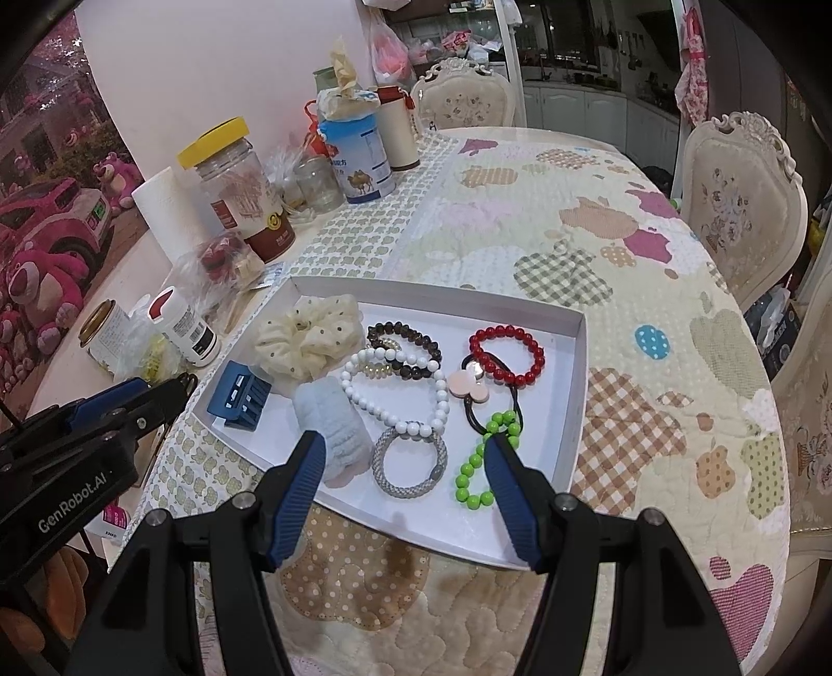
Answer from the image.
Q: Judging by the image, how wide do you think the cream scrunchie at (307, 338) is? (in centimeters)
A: 11.5 cm
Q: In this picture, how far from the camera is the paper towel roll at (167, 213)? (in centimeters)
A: 35.8 cm
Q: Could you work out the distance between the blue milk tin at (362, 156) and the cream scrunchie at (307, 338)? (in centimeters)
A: 37.7 cm
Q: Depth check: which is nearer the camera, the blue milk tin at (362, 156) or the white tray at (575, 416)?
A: the white tray
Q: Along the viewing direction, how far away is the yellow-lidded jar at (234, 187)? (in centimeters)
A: 39.0 cm
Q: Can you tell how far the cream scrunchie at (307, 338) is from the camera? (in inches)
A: 11.1 in
